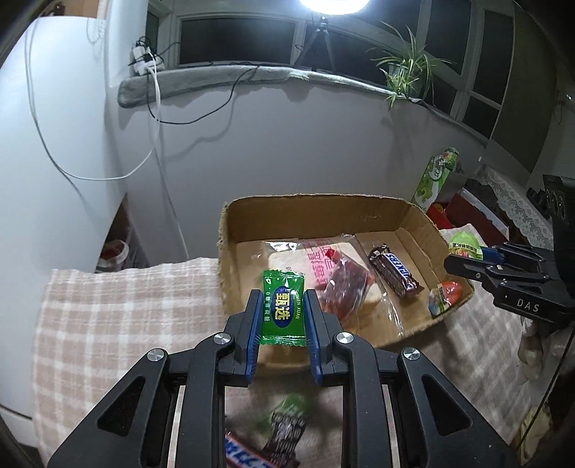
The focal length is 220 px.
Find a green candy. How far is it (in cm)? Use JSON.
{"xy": [282, 308], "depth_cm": 11.6}
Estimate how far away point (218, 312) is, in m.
0.204
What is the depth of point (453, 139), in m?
0.680
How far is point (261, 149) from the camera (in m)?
0.572
